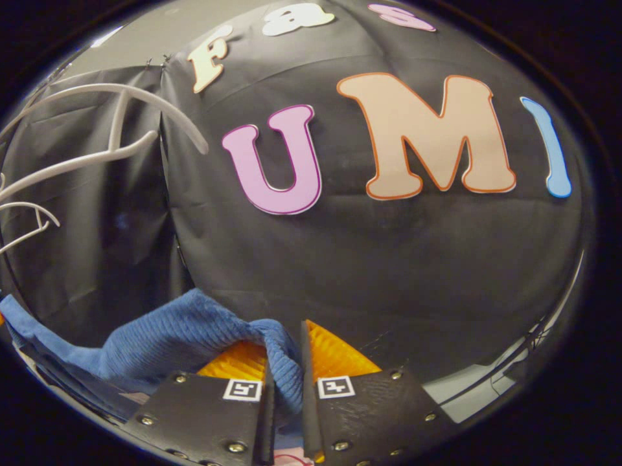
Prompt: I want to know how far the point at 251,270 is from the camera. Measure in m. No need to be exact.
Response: Looking through the camera, the point at 251,270 is about 0.62 meters away.

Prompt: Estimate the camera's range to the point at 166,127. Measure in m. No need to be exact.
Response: Relative to the camera, the point at 166,127 sits at a depth of 0.59 meters.

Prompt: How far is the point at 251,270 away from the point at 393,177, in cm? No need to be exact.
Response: A straight line from the point at 251,270 to the point at 393,177 would be 50 centimeters long.

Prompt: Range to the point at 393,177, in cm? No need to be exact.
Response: The depth of the point at 393,177 is 38 centimeters.

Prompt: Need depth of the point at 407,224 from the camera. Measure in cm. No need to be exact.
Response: The point at 407,224 appears at a camera distance of 40 centimeters.

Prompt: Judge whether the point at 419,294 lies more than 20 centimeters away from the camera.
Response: yes

